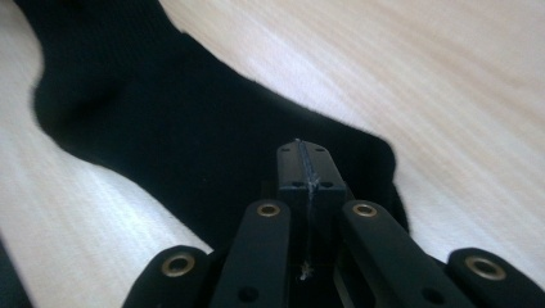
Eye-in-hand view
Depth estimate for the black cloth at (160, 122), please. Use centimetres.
Roughly 14.8 centimetres.
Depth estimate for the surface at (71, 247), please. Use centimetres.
Roughly 13.4 centimetres.
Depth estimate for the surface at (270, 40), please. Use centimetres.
Roughly 17.8 centimetres.
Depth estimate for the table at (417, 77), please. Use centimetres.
Roughly 16.3 centimetres.
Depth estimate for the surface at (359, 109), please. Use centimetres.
Roughly 15.7 centimetres.
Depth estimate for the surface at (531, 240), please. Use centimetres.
Roughly 12.8 centimetres.
